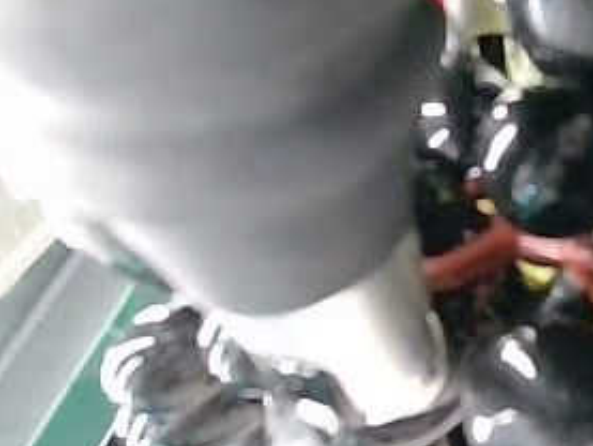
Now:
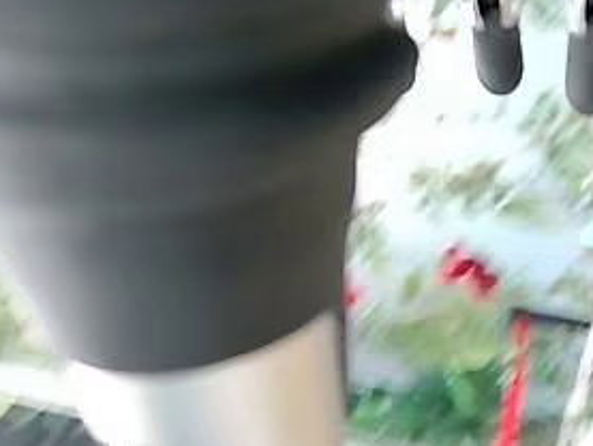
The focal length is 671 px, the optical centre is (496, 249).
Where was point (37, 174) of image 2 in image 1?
moved
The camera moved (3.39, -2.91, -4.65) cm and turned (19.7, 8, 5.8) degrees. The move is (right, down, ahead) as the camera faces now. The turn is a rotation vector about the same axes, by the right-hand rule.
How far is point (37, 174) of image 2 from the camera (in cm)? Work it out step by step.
Match in image 1: it moved, so can't triangulate
Depth ~ 8.9 cm
